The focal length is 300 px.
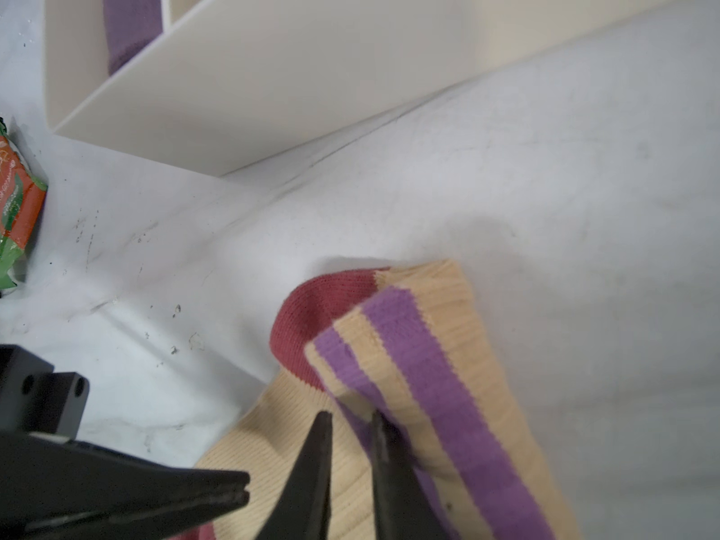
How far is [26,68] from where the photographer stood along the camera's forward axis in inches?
11.47

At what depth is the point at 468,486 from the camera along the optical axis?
3.13 inches

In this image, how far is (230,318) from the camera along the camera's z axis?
0.16 meters

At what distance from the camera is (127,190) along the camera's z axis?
7.99 inches

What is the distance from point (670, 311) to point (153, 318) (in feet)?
0.80

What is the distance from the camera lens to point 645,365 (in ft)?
0.29

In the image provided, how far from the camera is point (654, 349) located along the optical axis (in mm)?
86

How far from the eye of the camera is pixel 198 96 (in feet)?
0.30

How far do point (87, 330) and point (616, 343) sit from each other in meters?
0.32

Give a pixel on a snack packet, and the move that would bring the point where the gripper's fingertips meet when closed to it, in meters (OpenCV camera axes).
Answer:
[2,200], offset (-0.343, -0.109, 0.180)

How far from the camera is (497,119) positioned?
9.9 cm

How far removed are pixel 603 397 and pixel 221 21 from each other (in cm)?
13.8

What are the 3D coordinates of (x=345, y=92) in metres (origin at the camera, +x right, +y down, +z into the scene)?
(-0.005, -0.057, 0.101)

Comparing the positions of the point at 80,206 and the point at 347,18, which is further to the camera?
the point at 80,206

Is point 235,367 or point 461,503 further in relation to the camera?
point 235,367

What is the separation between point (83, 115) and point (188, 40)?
5.4 cm

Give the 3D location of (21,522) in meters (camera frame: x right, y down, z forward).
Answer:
(-0.089, 0.062, 0.079)

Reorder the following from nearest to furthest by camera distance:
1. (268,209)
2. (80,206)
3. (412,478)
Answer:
1. (412,478)
2. (268,209)
3. (80,206)
